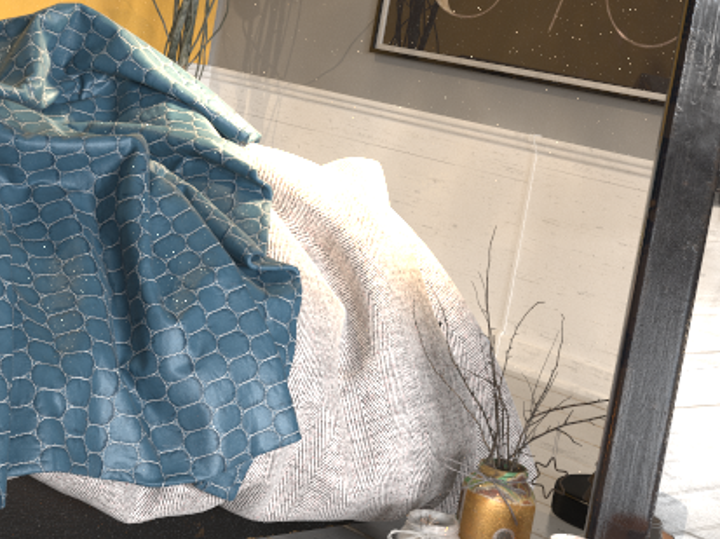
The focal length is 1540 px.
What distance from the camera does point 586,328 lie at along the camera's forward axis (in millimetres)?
3801

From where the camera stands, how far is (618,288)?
12.3 feet

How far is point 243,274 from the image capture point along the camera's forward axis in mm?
2123

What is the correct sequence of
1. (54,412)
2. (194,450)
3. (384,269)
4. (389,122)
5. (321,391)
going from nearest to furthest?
(54,412), (194,450), (321,391), (384,269), (389,122)

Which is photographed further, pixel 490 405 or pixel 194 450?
pixel 490 405

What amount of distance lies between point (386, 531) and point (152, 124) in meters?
0.74

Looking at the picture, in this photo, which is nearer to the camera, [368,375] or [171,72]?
[368,375]

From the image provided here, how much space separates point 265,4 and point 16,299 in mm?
2873

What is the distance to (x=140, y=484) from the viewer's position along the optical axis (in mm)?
1945

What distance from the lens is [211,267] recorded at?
2.06 meters

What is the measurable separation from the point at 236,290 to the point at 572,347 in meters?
1.91

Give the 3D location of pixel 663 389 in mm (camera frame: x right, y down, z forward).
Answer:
(401, 158, 2045)

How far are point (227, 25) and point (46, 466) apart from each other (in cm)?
312

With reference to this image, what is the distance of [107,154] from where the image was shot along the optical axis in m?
2.08

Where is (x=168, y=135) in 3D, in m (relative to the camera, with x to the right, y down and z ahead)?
(-0.29, -0.20, 2.34)

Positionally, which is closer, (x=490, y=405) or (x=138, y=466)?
(x=138, y=466)

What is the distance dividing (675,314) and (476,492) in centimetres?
40

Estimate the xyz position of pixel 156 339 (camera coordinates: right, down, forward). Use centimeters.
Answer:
(-26, 9, 198)

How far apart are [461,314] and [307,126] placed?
2.06m

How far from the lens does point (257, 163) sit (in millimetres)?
2487

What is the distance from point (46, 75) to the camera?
245 centimetres

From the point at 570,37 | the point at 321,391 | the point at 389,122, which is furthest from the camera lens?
the point at 389,122

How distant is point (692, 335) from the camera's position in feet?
6.72
